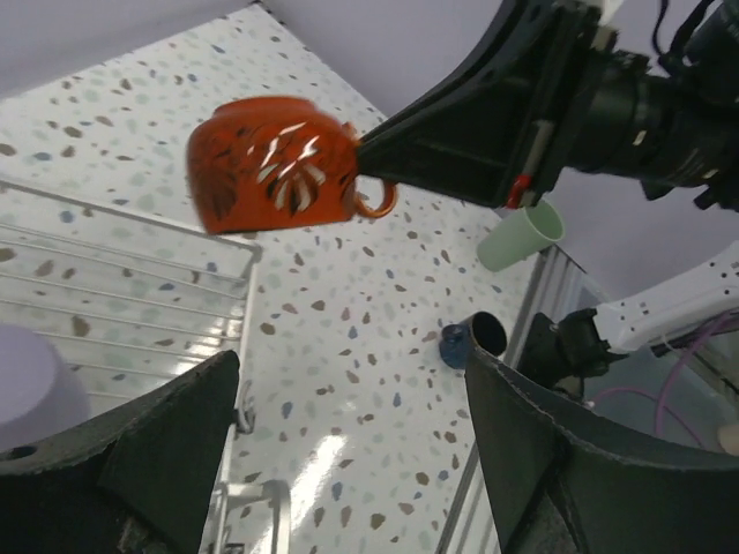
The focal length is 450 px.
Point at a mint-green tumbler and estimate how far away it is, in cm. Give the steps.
Position in the image: (520, 238)
Edge pixels: (477, 254), (558, 214)
Apparent span = √((558 − 477)² + (254 − 214)²) = 90 px
Real span ≈ 14.5 cm
Depth = focal length × real span ÷ apparent span = 450 × 14.5 ÷ 90 = 72.5 cm
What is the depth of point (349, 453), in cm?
51.5
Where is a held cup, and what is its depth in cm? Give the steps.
Position in the image: (277, 179)
Edge pixels: (187, 171), (355, 154)
Apparent span = √((355 − 187)² + (171 − 154)²) = 169 px
Real span ≈ 7.8 cm
Depth = focal length × real span ÷ apparent span = 450 × 7.8 ÷ 169 = 20.8 cm
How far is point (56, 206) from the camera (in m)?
0.481
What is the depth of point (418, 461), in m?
0.551
